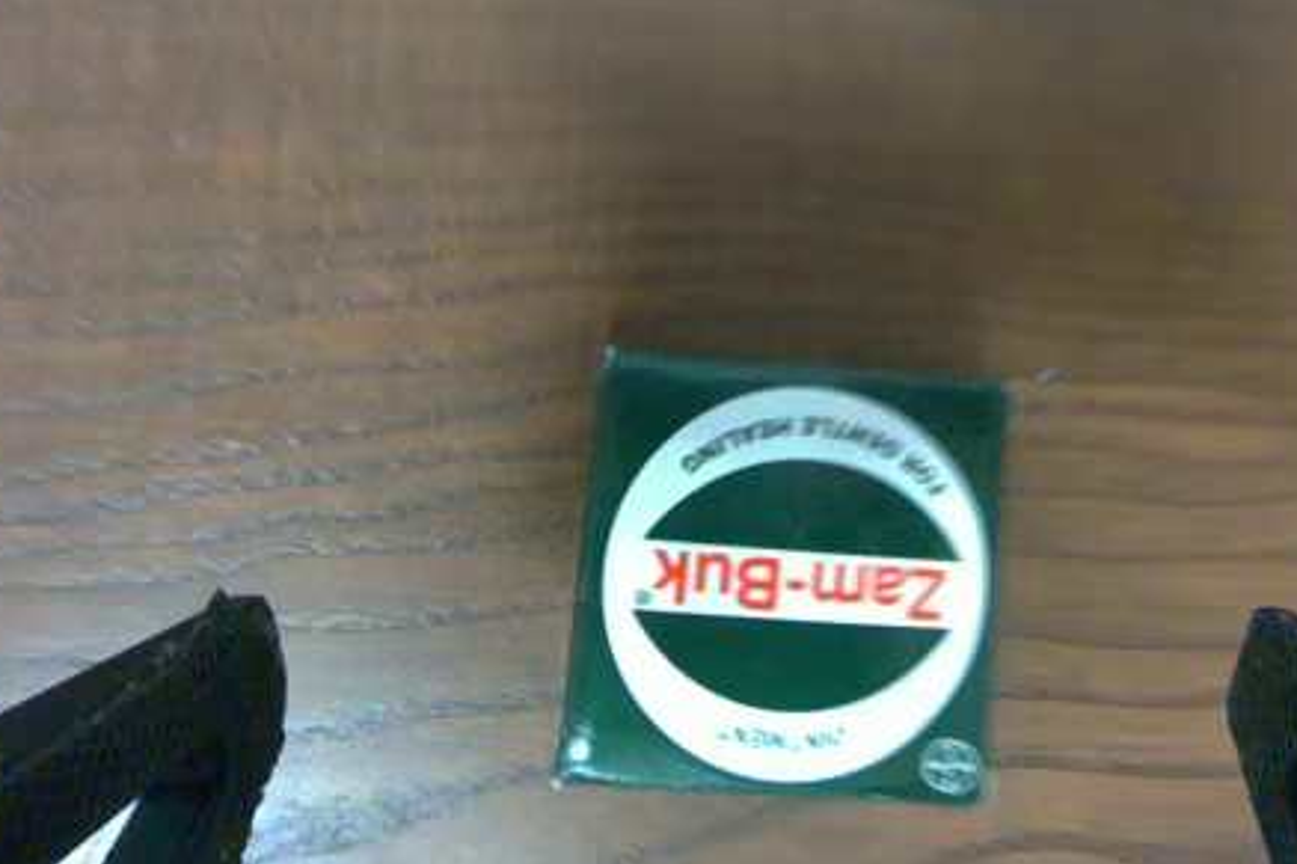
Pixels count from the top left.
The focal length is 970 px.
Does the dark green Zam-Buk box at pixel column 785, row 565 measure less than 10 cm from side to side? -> yes
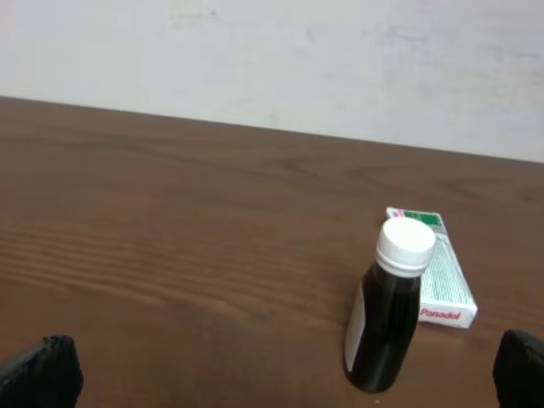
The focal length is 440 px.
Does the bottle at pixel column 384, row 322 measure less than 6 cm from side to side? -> yes
